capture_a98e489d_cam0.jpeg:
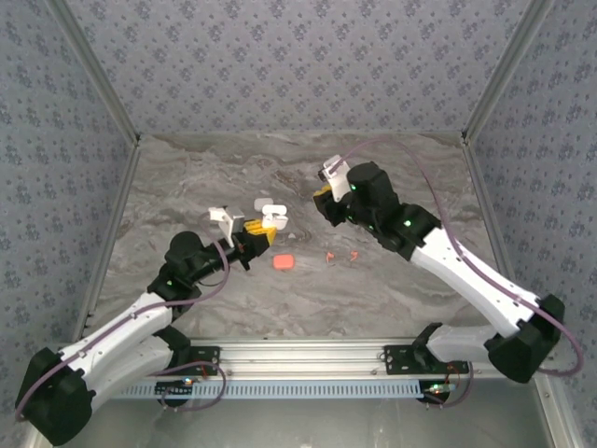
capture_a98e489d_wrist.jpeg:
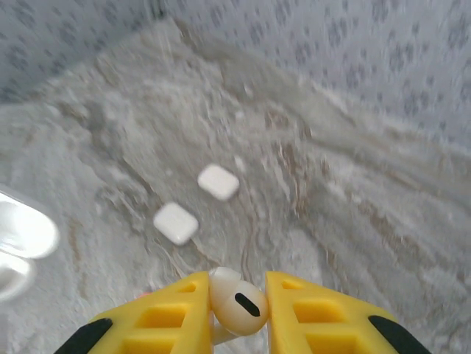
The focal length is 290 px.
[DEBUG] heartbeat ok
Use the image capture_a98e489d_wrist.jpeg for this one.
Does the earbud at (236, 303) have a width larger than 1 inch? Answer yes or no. No.
